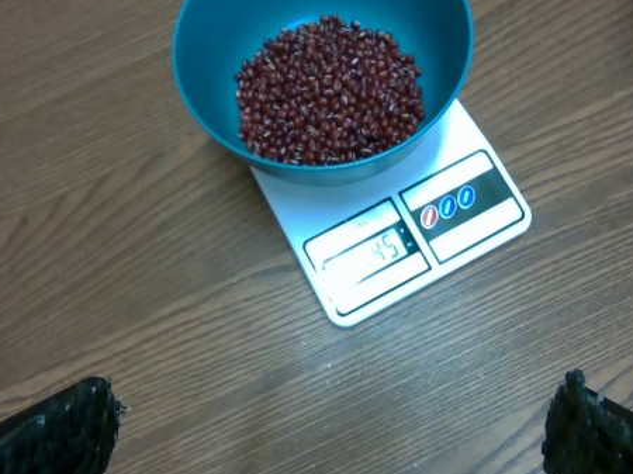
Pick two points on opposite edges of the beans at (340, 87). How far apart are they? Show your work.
Physical size ≈ 12.0 cm
Edge pixels: (238, 99), (417, 79)
Apparent size = √((417 − 238)² + (99 − 79)²) = 180 px
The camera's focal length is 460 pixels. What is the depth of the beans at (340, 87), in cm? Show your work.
Distance from the camera = focal length × physical size ÷ apparent size = 460 × 12.0 ÷ 180 = 30.7 cm
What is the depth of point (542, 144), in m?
0.334
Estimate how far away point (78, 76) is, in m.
0.382
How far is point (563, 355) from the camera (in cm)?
29.1
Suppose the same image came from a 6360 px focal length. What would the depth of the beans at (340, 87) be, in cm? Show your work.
Distance from the camera = focal length × physical size ÷ apparent size = 6360 × 12.0 ÷ 180 = 424.0 cm
